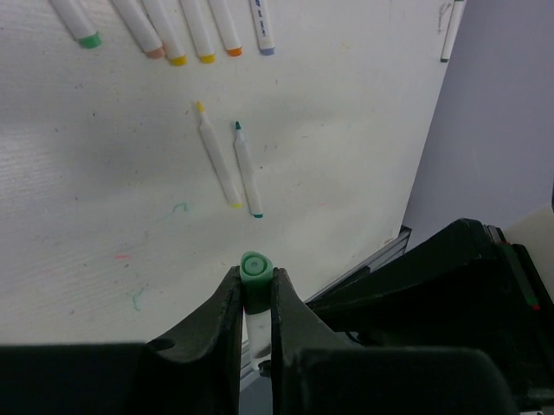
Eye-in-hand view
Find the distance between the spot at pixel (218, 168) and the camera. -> 30.6 cm.
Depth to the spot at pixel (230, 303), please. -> 9.8 cm.
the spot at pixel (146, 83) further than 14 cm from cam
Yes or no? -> Yes.
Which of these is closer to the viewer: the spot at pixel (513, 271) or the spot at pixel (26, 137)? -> The spot at pixel (513, 271).
